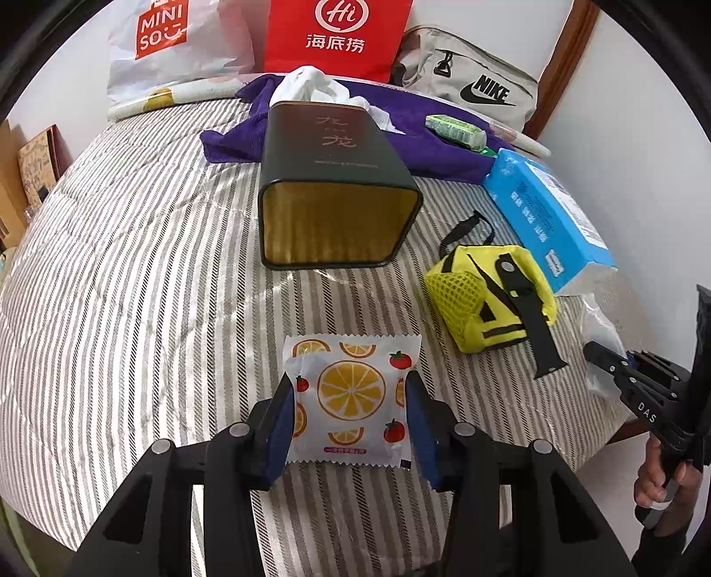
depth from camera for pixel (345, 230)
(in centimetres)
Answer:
13.8 cm
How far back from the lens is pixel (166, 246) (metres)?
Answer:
0.148 m
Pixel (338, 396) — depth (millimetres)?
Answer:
111 mm
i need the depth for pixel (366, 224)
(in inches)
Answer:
5.4 in
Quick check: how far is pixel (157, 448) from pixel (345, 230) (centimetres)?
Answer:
12.8 cm
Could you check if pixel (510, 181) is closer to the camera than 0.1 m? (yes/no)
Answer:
no
